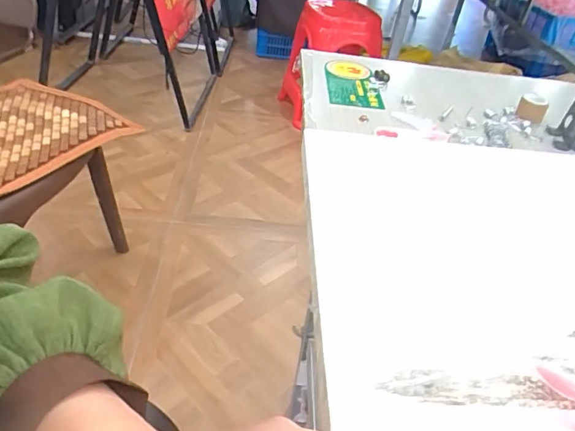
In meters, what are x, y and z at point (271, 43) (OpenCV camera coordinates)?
(-0.083, -0.910, 2.529)

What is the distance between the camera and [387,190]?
1.774ft

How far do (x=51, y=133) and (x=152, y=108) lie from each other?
1013 millimetres

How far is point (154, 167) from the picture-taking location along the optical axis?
1702 millimetres

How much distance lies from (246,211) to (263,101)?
0.765m

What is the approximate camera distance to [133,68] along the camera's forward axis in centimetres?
223.3

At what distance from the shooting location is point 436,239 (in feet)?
1.885

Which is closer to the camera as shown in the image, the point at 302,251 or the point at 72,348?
the point at 72,348

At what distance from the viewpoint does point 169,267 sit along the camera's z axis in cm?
133.6

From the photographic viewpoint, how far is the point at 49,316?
0.255 meters

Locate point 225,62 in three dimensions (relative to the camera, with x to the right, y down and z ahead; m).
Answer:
(-0.307, -0.761, 2.380)

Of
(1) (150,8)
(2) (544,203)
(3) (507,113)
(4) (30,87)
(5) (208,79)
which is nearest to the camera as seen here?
(2) (544,203)

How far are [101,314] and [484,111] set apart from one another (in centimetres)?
51.2

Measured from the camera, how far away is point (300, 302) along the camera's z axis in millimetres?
1300

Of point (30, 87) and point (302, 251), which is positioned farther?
point (302, 251)

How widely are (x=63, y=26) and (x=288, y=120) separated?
139.0 centimetres

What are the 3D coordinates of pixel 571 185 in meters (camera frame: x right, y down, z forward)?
(0.302, -0.032, 0.509)

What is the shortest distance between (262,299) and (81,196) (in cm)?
66.9

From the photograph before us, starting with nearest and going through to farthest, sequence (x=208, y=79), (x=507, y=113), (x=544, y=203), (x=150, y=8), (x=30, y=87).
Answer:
(x=544, y=203) < (x=507, y=113) < (x=30, y=87) < (x=150, y=8) < (x=208, y=79)

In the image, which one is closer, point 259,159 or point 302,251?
point 302,251

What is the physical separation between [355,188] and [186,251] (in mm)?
935

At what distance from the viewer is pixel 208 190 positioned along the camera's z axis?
1616 millimetres

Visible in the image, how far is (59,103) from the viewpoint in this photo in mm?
1114
